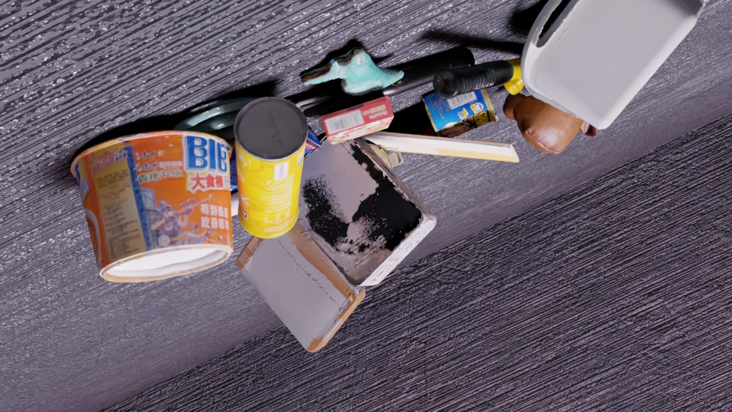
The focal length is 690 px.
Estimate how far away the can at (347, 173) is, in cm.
100.1
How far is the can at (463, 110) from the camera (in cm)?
94.4
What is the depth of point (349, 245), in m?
0.855
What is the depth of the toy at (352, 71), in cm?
70.4
